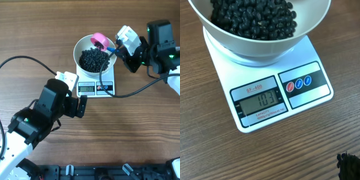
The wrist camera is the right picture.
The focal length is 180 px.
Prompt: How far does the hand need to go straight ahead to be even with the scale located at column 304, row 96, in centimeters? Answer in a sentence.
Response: The gripper's remaining advance to be level with the scale located at column 304, row 96 is 16.4 cm.

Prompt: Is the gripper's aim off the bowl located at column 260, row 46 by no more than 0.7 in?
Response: No

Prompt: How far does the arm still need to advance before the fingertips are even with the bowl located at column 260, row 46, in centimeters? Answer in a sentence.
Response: In the pointing direction, the distance still to close between the jaws and the bowl located at column 260, row 46 is 11.7 cm.

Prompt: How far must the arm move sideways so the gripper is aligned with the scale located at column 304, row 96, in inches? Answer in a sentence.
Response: To line the gripper up with the scale located at column 304, row 96, it needs to move 2.5 in right.

